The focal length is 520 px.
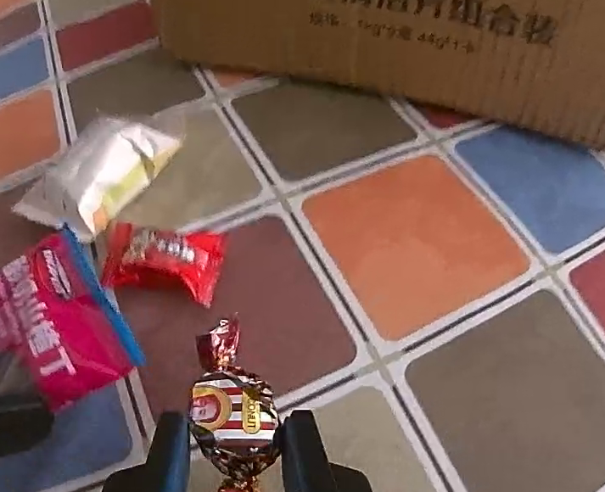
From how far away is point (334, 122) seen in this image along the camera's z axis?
0.754 ft

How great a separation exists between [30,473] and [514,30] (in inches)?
9.26

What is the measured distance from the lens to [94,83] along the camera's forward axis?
0.856 feet

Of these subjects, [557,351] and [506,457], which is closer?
[506,457]

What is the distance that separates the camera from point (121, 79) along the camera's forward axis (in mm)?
262

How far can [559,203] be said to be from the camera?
0.199 meters

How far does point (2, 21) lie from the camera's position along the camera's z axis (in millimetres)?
338

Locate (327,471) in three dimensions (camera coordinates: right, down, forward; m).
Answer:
(0.005, 0.041, 0.089)

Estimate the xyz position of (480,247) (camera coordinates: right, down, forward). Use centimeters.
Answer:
(6.6, 0.0, 18.6)

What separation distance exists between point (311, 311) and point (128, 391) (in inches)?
2.53

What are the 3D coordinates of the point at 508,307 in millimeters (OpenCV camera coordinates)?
(71, 20, 170)

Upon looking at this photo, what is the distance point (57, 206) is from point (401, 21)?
6.10 inches

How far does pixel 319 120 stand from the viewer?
230 mm

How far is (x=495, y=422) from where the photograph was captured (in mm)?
145

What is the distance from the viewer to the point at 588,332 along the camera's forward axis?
16.3 centimetres

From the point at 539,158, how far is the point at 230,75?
15.4cm

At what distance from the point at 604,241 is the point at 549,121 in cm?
5.8

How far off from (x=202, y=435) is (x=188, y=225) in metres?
0.101

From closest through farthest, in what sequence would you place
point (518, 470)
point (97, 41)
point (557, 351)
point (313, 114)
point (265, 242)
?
point (518, 470) < point (557, 351) < point (265, 242) < point (313, 114) < point (97, 41)

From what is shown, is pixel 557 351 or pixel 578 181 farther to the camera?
pixel 578 181

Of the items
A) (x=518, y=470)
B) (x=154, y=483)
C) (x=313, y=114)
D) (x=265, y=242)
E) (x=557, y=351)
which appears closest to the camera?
(x=154, y=483)

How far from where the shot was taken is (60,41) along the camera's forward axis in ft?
0.982

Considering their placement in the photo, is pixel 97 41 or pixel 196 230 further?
pixel 97 41
